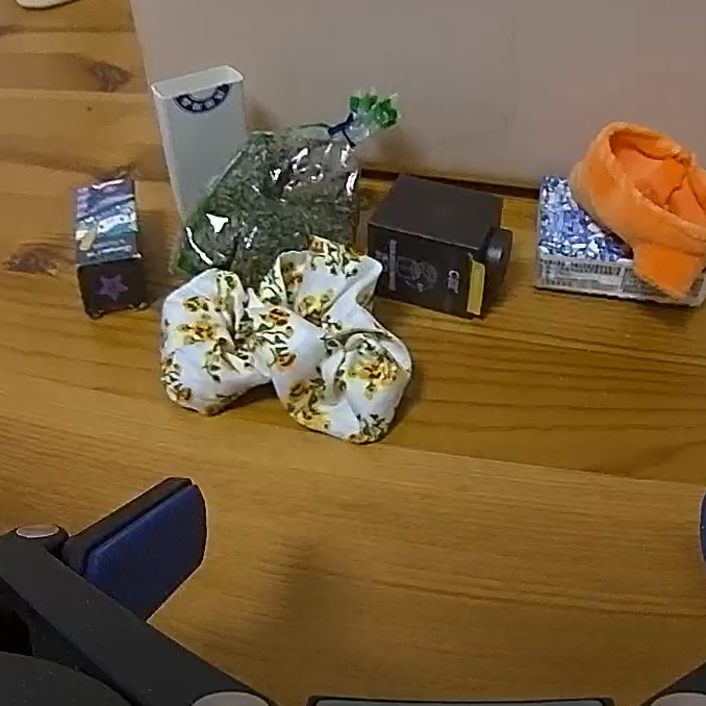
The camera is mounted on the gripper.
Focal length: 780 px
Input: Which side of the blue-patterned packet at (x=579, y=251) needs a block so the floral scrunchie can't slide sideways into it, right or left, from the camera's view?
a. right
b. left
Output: b.
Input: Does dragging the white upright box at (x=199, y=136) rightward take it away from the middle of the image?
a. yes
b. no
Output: b.
